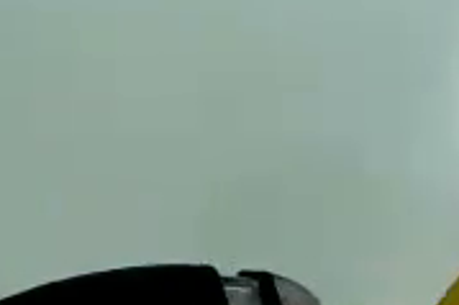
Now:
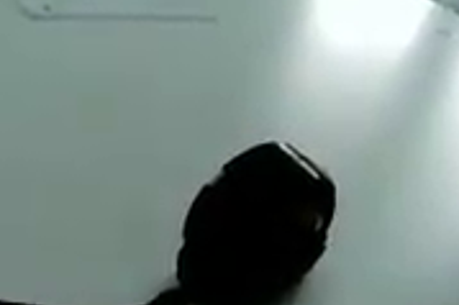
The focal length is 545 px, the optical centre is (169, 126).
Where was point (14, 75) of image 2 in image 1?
out of view
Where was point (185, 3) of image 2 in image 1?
out of view
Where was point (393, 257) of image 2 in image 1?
out of view
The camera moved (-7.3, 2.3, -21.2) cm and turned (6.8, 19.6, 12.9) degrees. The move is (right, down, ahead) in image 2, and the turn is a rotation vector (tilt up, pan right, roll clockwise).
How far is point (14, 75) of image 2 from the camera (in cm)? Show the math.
Match in image 1: out of view, so can't triangulate
Depth by eye ≈ 47.1 cm
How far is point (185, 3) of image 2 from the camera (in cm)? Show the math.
Match in image 1: out of view, so can't triangulate
Depth by eye ≈ 81.6 cm
